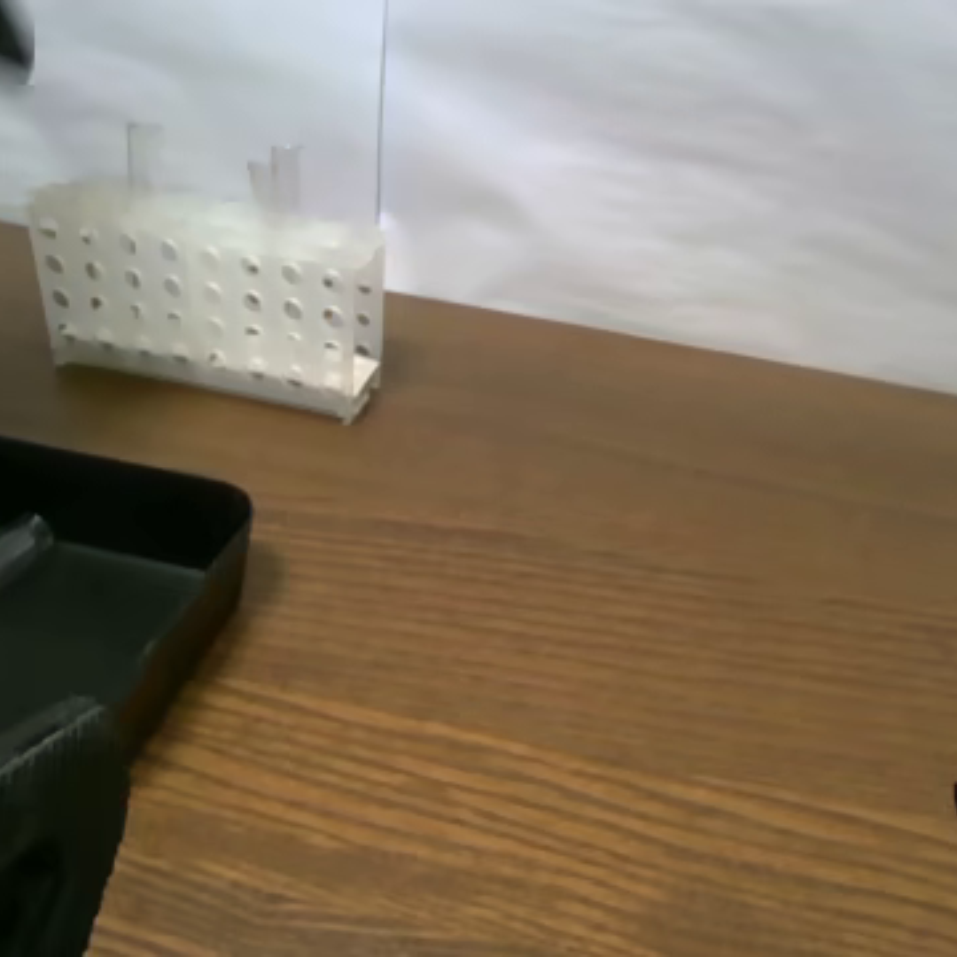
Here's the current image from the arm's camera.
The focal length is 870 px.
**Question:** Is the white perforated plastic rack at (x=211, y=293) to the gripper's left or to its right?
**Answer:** left

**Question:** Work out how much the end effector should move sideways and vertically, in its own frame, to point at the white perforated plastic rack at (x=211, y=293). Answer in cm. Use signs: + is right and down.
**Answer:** [-18.3, 5.5]

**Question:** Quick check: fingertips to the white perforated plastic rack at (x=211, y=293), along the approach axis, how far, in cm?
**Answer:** 38.0

